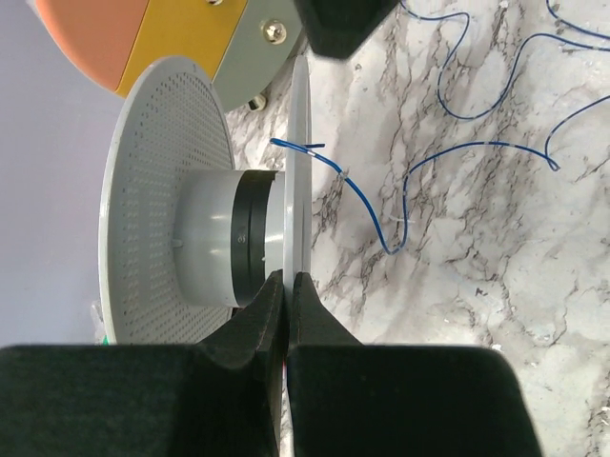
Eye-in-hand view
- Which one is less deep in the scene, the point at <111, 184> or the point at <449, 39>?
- It looks like the point at <111, 184> is nearer.
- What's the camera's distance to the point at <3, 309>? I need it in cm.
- Maybe 58.2 centimeters.
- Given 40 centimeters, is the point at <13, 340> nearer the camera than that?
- No
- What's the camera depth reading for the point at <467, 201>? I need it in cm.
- That's 31.7 centimeters.
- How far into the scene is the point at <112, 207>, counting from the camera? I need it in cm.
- The camera is 12.9 centimeters from the point at <112, 207>.
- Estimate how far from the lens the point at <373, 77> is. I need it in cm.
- 36.7 centimeters from the camera.
